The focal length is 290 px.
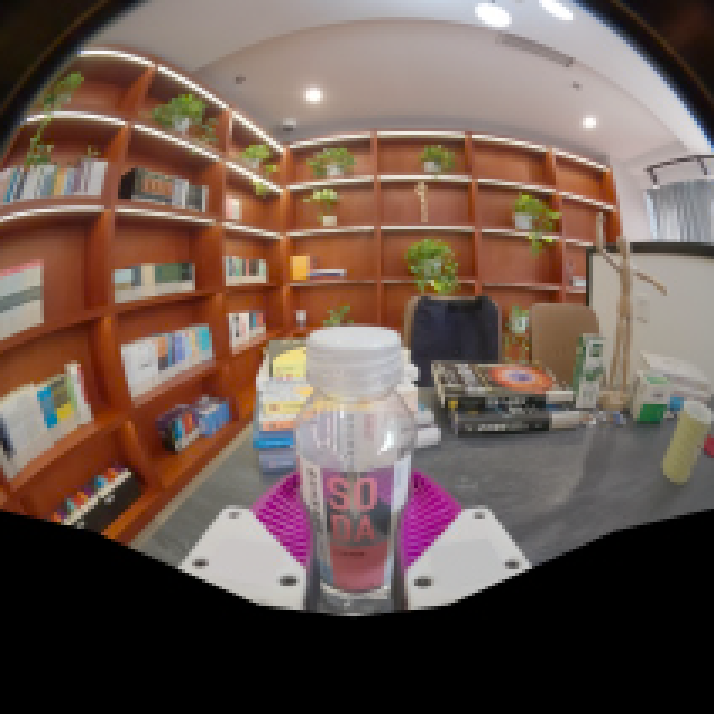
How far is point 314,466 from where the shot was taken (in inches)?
4.47

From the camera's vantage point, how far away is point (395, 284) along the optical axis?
95.31 inches

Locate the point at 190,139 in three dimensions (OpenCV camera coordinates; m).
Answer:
(-0.918, -1.184, 1.060)

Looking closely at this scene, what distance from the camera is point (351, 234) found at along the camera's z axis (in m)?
2.389

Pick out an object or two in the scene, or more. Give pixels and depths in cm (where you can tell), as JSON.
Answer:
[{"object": "clear plastic bottle", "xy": [355, 463]}, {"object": "grey table", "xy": [533, 479], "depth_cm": 27.3}, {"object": "black chair", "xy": [452, 331], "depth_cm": 102.3}, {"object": "yellowish bottle", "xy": [688, 439]}]

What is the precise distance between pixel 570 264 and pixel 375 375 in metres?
2.765

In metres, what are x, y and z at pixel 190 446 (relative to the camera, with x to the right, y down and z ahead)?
(-0.926, 0.504, 1.396)

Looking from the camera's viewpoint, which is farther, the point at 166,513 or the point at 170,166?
the point at 170,166

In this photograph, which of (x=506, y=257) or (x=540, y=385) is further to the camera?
(x=506, y=257)

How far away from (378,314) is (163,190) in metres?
1.850

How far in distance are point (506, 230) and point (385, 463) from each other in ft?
7.938

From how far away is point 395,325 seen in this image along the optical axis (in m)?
2.512

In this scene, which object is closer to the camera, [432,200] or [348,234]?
[432,200]

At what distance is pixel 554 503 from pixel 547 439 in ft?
0.480

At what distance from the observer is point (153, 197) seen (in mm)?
1040

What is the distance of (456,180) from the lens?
1927 mm

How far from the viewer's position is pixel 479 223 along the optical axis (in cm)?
199.6

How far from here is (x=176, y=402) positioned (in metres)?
1.504
